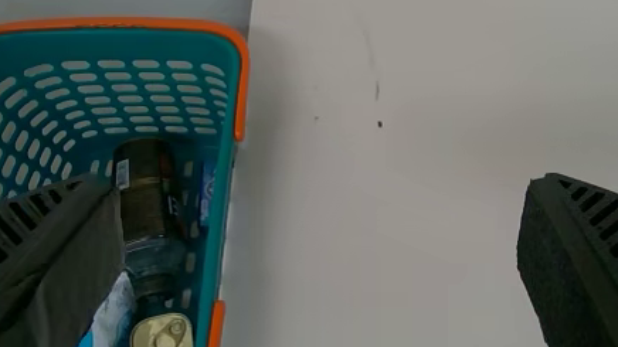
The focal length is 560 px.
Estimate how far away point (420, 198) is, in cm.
47.0
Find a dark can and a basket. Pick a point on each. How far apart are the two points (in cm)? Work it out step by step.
Dark can: at (146, 181), depth ≈ 55.3 cm
Basket: at (20, 108), depth ≈ 53.8 cm
Difference in the image plane ≈ 14.0 cm
Depth difference = 55.3 - 53.8 = 1.5 cm
Total distance = √(difference in the image plane² + depth difference²) = √(14.0² + 1.5²) = 14.1 cm
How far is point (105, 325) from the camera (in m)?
0.503
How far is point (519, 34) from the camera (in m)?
0.552
